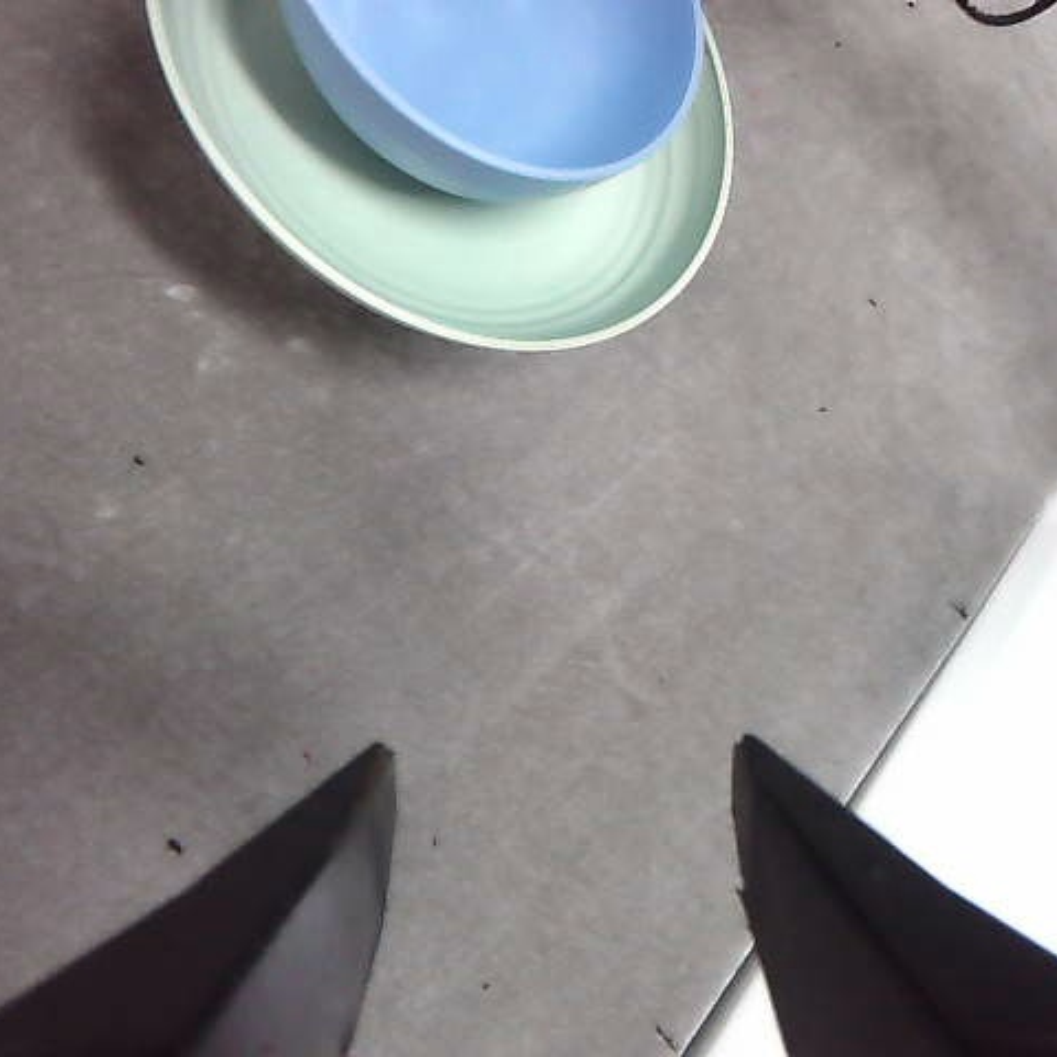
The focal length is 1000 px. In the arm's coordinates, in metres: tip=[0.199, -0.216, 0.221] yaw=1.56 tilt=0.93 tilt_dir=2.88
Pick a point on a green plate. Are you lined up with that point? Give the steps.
Green plate: pixel (487, 252)
Where the gripper would land, going straight down: (352, 971)
Gap right in the image ~ 0.019 m
Gap up in the image ~ 0.252 m
Image right, in the arm's axes = (cos(yaw), sin(yaw)) = (cos(1.56), sin(1.56)) = (0.011, 1.000)
Image up, in the arm's axes = (-sin(yaw), cos(yaw)) = (-1.000, 0.011)
Move = gap right * image right + gap up * image up = 0.019 * (0.011, 1.000) + 0.252 * (-1.000, 0.011) = (-0.252, 0.022) m
New position = tip + move = (0.199, -0.216) + (-0.252, 0.022) = (-0.053, -0.194) m
Length of the move = sqrt((-0.252)**2 + 0.022**2) = 0.253 m
Lined up (within 0.02 m)? 0.253 >= 0.02, so no
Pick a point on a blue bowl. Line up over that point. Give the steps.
Blue bowl: pixel (496, 91)
Where the gripper would land, going straight down: (352, 971)
Gap right in the image ~ 0.013 m
Gap up in the image ~ 0.304 m
Image right, in the arm's axes = (cos(yaw), sin(yaw)) = (cos(1.56), sin(1.56)) = (0.011, 1.000)
Image up, in the arm's axes = (-sin(yaw), cos(yaw)) = (-1.000, 0.011)
Move = gap right * image right + gap up * image up = 0.013 * (0.011, 1.000) + 0.304 * (-1.000, 0.011) = (-0.304, 0.016) m
New position = tip + move = (0.199, -0.216) + (-0.304, 0.016) = (-0.105, -0.200) m
Length of the move = sqrt((-0.304)**2 + 0.016**2) = 0.304 m
Lined up before moving (within 0.02 m)? 0.304 >= 0.02, so no
